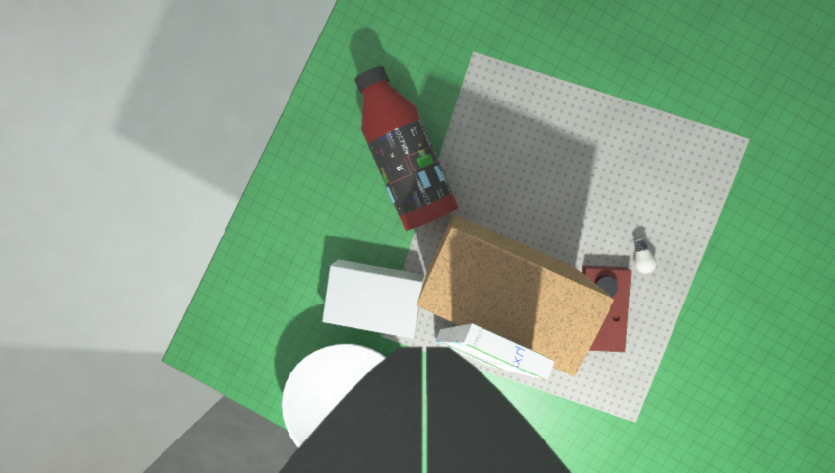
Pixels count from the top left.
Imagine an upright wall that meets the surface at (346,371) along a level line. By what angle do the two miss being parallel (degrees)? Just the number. 88
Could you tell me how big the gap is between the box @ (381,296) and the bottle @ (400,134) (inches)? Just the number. 1.8
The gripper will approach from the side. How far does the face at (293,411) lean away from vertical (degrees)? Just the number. 19
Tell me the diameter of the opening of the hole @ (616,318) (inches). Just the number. 0.3
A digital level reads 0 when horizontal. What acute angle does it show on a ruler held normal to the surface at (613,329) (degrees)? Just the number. 90
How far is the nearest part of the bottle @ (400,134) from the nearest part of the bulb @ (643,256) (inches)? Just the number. 6.8
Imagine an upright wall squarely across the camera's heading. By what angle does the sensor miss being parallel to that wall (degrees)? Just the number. 82
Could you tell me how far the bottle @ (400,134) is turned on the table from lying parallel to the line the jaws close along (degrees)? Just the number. 67
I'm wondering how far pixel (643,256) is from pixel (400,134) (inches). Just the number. 10.3
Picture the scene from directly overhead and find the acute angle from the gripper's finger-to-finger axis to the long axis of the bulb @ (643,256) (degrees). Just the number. 74
